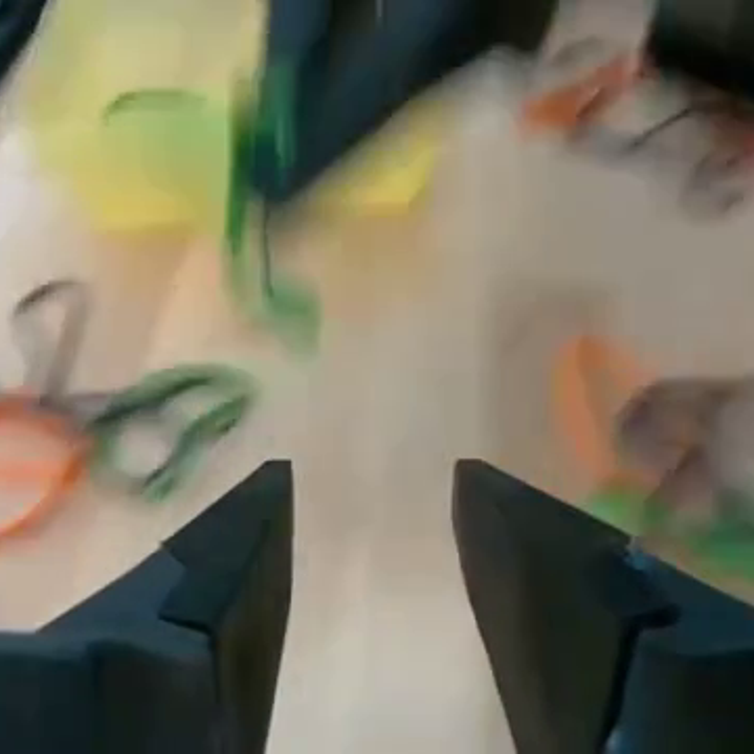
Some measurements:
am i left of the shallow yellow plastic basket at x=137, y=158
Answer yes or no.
No.
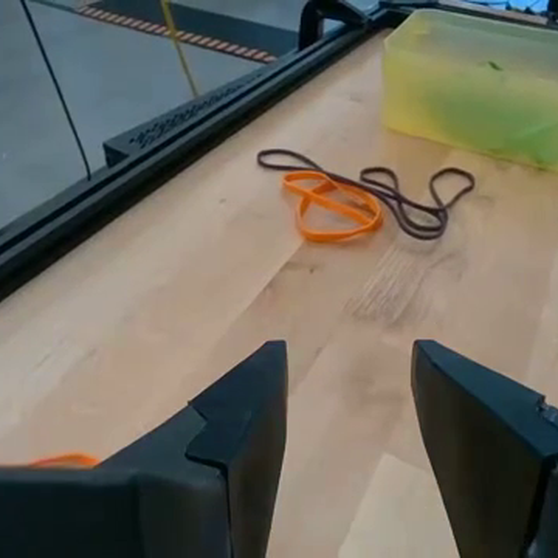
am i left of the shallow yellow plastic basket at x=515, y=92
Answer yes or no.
Yes.
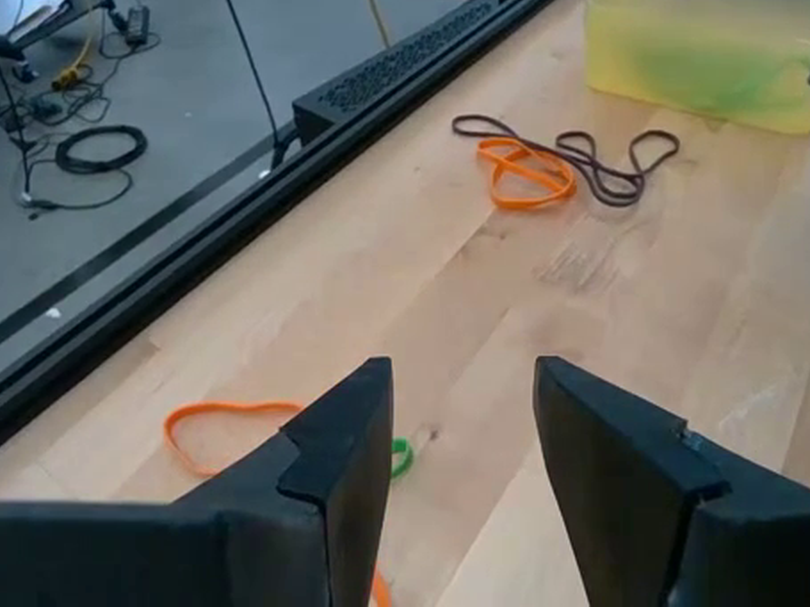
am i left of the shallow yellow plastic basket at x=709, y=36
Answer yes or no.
Yes.
